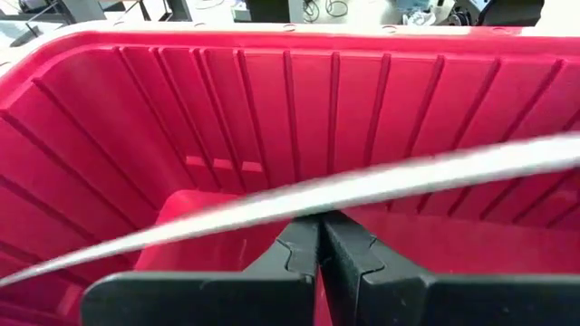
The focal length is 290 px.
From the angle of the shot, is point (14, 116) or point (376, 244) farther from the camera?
point (14, 116)

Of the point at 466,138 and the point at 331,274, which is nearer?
the point at 331,274

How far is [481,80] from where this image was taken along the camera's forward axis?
186 millimetres

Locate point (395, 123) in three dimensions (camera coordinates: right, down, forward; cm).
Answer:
(8.0, -3.2, 22.6)

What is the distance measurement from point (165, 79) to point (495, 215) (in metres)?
0.335

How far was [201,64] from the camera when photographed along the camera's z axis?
8.41 inches

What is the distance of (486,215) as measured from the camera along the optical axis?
29.7 cm

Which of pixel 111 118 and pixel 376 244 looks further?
pixel 111 118

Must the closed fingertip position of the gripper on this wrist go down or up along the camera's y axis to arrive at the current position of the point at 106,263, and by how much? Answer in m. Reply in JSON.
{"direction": "down", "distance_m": 0.067}

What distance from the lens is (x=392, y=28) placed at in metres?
0.187

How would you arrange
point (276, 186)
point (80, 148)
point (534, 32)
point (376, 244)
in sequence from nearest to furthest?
point (376, 244) → point (534, 32) → point (80, 148) → point (276, 186)

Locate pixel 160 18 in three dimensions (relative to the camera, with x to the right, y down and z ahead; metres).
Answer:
(-0.631, -0.708, 1.399)

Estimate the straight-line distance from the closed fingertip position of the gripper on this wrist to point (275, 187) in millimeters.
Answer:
219

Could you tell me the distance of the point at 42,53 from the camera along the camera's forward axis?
0.203 meters

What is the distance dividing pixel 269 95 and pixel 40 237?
0.195 metres

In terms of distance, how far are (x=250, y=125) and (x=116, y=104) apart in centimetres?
11.7

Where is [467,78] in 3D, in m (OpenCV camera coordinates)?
(0.112, -0.056, 0.187)

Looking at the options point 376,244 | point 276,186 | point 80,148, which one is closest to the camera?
point 376,244

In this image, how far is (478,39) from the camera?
0.564ft

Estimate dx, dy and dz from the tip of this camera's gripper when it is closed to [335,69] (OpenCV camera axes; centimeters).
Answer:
(1.9, -8.4, 8.9)

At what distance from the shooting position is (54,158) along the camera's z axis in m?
0.215

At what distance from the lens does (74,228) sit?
0.772ft

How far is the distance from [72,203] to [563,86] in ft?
1.169

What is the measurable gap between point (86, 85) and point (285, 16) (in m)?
1.970

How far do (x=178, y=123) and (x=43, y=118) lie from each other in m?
0.096

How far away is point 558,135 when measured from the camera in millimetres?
206

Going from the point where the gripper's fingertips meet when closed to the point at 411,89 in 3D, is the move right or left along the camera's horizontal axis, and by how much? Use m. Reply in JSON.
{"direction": "right", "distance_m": 0.072}
